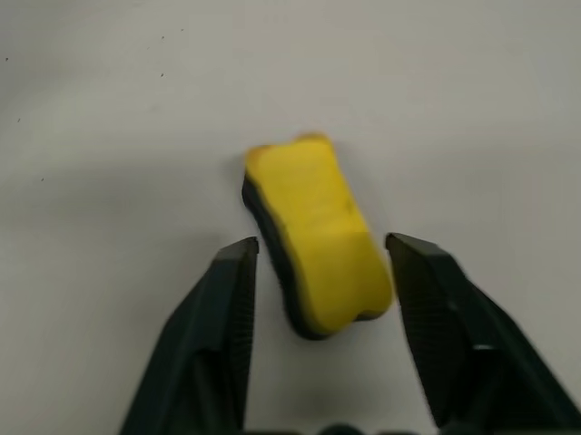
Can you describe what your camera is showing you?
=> I'm looking down at a pale, plain surface with a few small dark specks toward the upper left. A yellow object with a black underside and a slightly narrowed middle, possibly an eraser, lies near the centre. The two dark fingers of my gripper reach in from the bottom of the view, one on either side of its lower end.
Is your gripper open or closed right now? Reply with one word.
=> Open
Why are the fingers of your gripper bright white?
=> They aren't white; they're dark, close to black.
Before the grasp: does the yellow eraser at 313,241 fit within a 6 cm grip aperture?
=> yes
